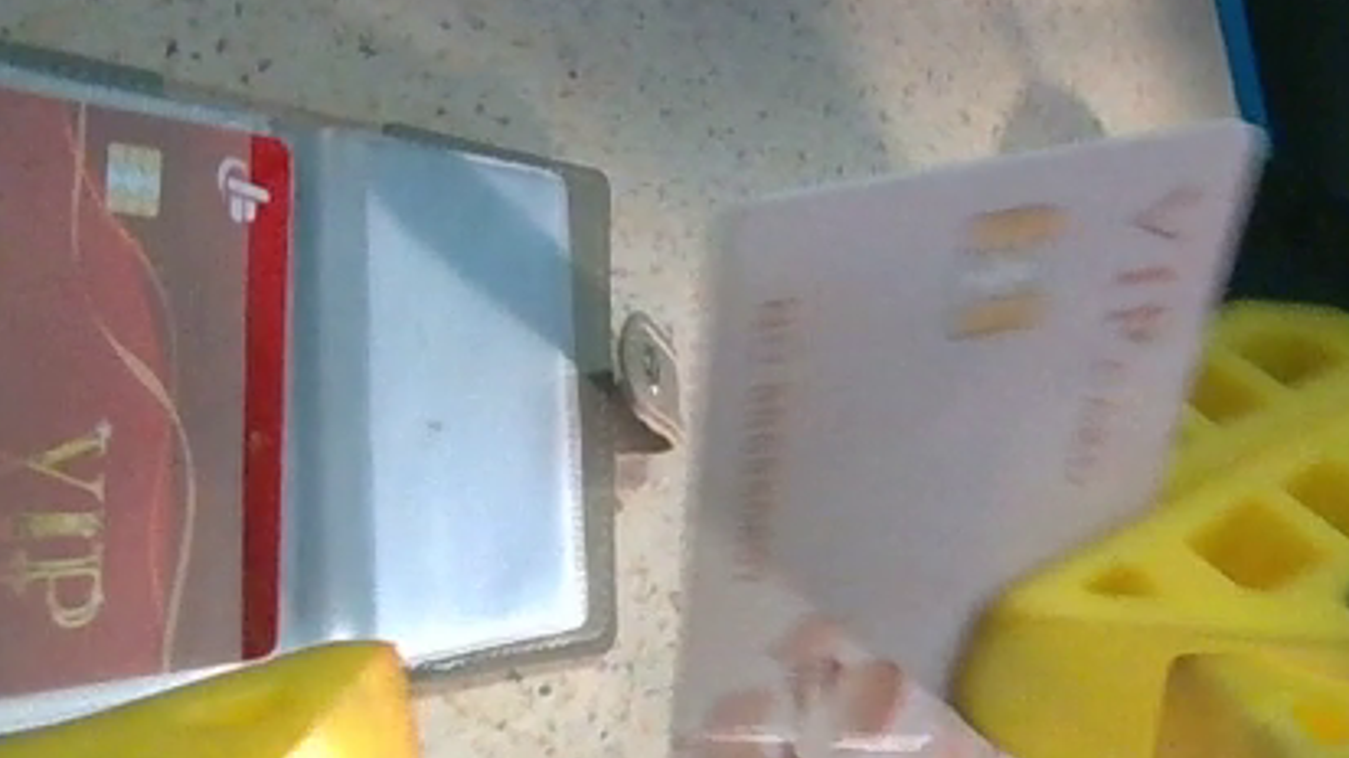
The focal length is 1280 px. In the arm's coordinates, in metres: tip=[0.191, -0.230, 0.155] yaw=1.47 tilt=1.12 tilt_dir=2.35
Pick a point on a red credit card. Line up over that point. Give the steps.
Red credit card: at (99, 442)
Spot straight below the gripper: (11, 672)
Error right in the picture ≈ 0.006 m
Error up in the picture ≈ 0.033 m
Picture right, in the arm's axes = (cos(yaw), sin(yaw)) = (cos(1.47), sin(1.47)) = (0.101, 0.995)
Picture up, in the arm's axes = (-sin(yaw), cos(yaw)) = (-0.995, 0.101)
Move = error right · picture right + error up · picture up = 0.006 · (0.101, 0.995) + 0.033 · (-0.995, 0.101) = (-0.032, 0.009) m
New position = tip + move = (0.191, -0.230) + (-0.032, 0.009) = (0.159, -0.221) m
Distance to move = √((-0.032)² + 0.009²) = 0.033 m
Already lined up (within 0.02 m)? 0.033 ≥ 0.02, so no
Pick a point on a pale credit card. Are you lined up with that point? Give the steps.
Pale credit card: at (955, 351)
Spot straight below the gripper: (11, 672)
Error right in the picture ≈ 0.010 m
Error up in the picture ≈ 0.028 m
Picture right, in the arm's axes = (cos(yaw), sin(yaw)) = (cos(1.47), sin(1.47)) = (0.101, 0.995)
Picture up, in the arm's axes = (-sin(yaw), cos(yaw)) = (-0.995, 0.101)
Move = error right · picture right + error up · picture up = 0.010 · (0.101, 0.995) + 0.028 · (-0.995, 0.101) = (-0.027, 0.013) m
New position = tip + move = (0.191, -0.230) + (-0.027, 0.013) = (0.164, -0.217) m
Distance to move = √((-0.027)² + 0.013²) = 0.030 m
Lined up (within 0.02 m)? 0.030 ≥ 0.02, so no
